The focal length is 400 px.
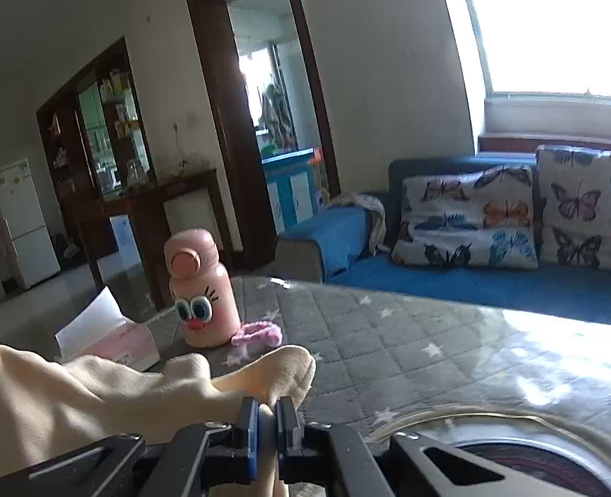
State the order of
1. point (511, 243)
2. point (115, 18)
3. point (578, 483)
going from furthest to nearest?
point (115, 18) → point (511, 243) → point (578, 483)

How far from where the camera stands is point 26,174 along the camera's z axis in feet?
12.094

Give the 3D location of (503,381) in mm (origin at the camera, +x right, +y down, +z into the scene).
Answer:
(204, 125, 353)

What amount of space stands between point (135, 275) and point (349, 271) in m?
2.476

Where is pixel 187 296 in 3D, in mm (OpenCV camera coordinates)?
(-148, 59, 486)

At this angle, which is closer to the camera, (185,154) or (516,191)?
(516,191)

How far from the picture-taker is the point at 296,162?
3607 millimetres

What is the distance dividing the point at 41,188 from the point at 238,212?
9.933 ft

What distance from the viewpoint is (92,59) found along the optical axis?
10.343ft

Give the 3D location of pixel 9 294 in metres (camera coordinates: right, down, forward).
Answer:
(-3.427, 0.409, 3.707)

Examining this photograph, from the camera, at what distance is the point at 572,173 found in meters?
1.331

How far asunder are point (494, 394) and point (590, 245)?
1.334 m

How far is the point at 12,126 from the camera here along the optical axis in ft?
12.494

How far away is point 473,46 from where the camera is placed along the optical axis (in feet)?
6.615

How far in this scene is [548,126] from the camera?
1.974 metres

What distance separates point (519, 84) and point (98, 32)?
3458 millimetres

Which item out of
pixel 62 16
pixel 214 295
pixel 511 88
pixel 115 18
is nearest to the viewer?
pixel 214 295

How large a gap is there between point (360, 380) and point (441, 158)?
167.4 cm

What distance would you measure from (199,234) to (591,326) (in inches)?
20.49

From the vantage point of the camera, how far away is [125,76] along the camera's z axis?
9.934ft

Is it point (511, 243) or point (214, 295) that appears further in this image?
point (511, 243)

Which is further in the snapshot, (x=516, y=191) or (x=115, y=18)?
(x=115, y=18)

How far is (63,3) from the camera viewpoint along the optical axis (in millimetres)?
2943
